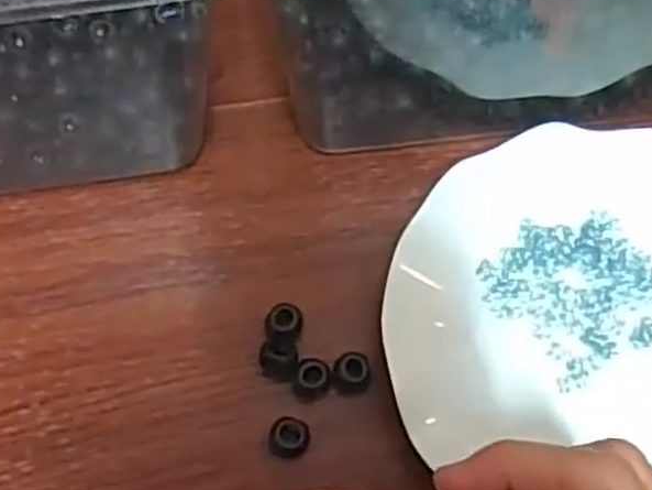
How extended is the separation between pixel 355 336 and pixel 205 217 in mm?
88

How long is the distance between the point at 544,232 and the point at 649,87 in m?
0.087

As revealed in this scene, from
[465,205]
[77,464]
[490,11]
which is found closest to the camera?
[77,464]

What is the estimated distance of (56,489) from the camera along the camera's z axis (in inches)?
11.85

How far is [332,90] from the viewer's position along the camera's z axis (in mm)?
334

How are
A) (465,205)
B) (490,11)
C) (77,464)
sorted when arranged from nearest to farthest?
(77,464)
(465,205)
(490,11)

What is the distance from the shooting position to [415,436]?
29.4cm

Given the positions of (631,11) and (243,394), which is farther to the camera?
(631,11)

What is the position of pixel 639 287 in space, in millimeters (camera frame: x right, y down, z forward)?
(135, 19, 335)

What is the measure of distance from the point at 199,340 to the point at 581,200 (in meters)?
0.179

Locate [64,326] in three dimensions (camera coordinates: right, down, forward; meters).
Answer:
(-0.111, 0.034, 0.324)

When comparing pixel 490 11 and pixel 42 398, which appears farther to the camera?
pixel 490 11

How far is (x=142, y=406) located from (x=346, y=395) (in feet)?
0.279

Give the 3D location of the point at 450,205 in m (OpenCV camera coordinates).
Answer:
(0.053, -0.017, 0.332)

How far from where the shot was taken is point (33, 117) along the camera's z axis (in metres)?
0.326

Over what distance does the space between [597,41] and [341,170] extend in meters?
0.135

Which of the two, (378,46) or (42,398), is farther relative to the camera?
(378,46)

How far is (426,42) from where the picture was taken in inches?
14.23

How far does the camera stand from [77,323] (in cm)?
32.5

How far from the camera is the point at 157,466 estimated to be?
0.309 m

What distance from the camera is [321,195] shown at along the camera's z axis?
0.361 meters

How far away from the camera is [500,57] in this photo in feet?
1.192

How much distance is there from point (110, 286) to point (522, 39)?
22.3cm
